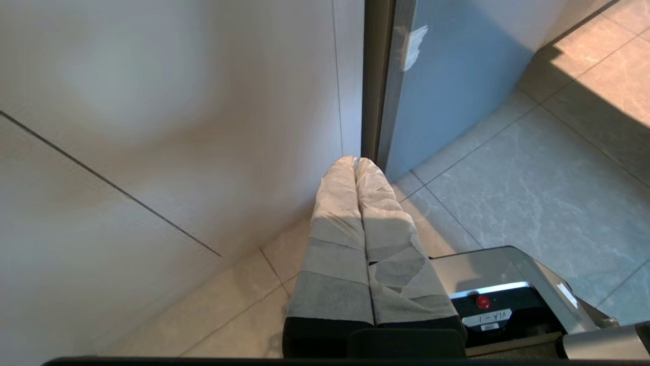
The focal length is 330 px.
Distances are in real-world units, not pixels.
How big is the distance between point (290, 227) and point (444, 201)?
55.6 centimetres

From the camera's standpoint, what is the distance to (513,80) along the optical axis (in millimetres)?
1153

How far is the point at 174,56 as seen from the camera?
45.8cm

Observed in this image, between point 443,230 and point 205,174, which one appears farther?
point 443,230

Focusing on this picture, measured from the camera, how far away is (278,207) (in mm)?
1019

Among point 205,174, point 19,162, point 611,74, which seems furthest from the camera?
point 611,74

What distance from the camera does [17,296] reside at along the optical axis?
2.063ft

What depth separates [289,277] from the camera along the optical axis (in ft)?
3.66

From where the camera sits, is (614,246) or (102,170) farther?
(614,246)

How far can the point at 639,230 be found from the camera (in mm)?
1092

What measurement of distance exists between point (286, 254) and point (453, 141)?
76.1cm

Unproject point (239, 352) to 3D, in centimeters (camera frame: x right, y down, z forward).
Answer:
(-25.5, 52.0, 103.1)

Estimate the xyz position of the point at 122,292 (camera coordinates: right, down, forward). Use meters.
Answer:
(-0.510, 0.276, 0.850)

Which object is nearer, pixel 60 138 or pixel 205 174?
pixel 60 138

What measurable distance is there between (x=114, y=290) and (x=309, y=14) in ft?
2.54

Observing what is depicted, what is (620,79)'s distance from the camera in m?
1.34

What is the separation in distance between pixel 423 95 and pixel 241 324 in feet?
2.87

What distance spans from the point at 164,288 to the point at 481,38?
1.07 m

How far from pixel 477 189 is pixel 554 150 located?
0.34 meters

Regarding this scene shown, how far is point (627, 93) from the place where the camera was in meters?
1.31

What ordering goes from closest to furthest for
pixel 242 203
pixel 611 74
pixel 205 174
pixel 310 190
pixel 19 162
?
pixel 19 162 → pixel 205 174 → pixel 242 203 → pixel 310 190 → pixel 611 74

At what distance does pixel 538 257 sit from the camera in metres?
1.09

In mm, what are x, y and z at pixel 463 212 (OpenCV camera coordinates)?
(496, 98, 1167)
